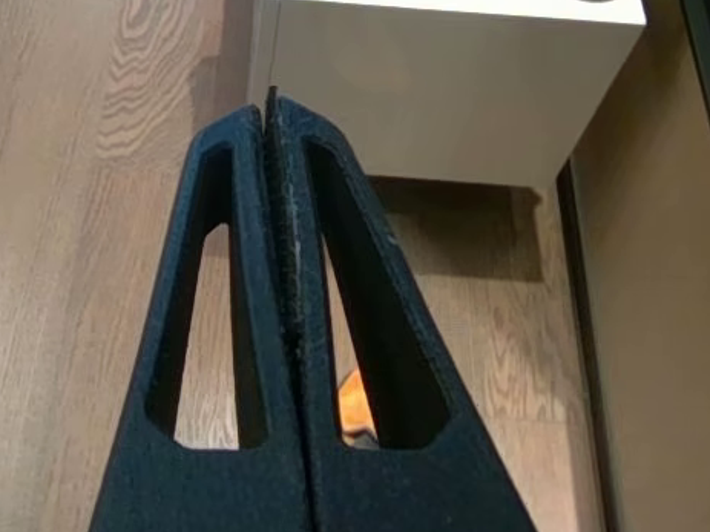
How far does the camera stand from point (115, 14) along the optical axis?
1.414 m

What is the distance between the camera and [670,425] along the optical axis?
3.465 ft

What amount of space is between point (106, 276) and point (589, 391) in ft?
1.985

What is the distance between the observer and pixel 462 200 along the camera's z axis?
136.3 centimetres

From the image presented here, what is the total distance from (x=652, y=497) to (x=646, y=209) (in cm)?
29.9

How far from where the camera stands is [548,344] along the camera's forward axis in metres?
1.278

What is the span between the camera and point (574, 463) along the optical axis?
1.208 metres

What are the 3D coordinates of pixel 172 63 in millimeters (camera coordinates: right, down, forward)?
(-273, -296, 1387)

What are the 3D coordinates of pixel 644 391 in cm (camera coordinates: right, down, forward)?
(29.4, 12.9, 111.2)

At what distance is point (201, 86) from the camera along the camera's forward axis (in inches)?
54.11

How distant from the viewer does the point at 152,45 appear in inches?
54.98

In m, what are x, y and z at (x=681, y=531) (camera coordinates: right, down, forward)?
(0.301, 0.250, 1.024)

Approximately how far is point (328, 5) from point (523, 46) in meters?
0.211

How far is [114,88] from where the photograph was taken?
134.8cm

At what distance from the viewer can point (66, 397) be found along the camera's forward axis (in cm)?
112.3

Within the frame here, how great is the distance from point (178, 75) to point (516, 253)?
527mm
